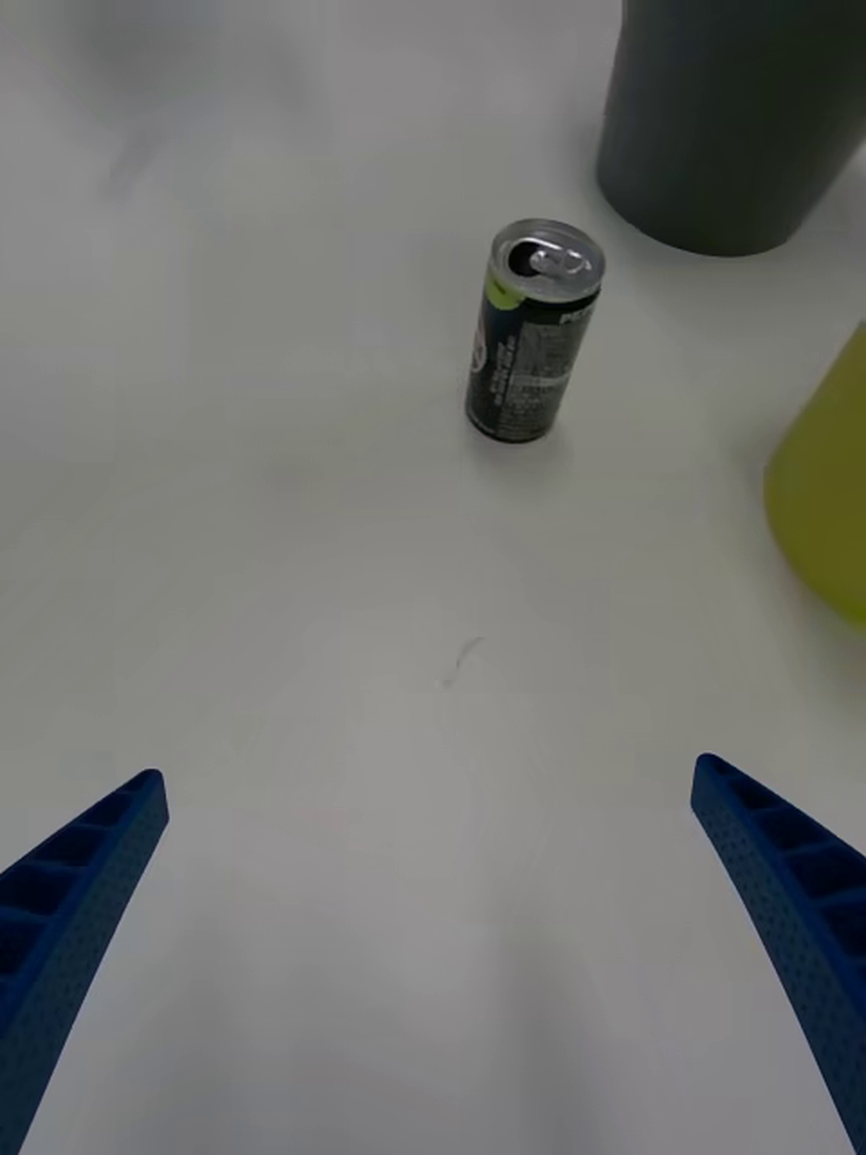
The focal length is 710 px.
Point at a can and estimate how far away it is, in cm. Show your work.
Pixel: (533, 332)
Opposite edges: (502, 442), (557, 220)
Span in the image = √((557 - 502)² + (442 - 220)²) = 229 px
Actual span ≈ 11.1 cm
Distance = focal length · actual span / span in the image = 710 · 11.1 / 229 = 34.4 cm
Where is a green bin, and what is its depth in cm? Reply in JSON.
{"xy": [827, 486], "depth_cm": 32.8}
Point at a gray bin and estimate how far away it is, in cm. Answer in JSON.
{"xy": [731, 125], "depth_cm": 40.2}
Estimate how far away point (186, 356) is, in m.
0.390
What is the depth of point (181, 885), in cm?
26.7
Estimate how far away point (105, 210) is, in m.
0.439
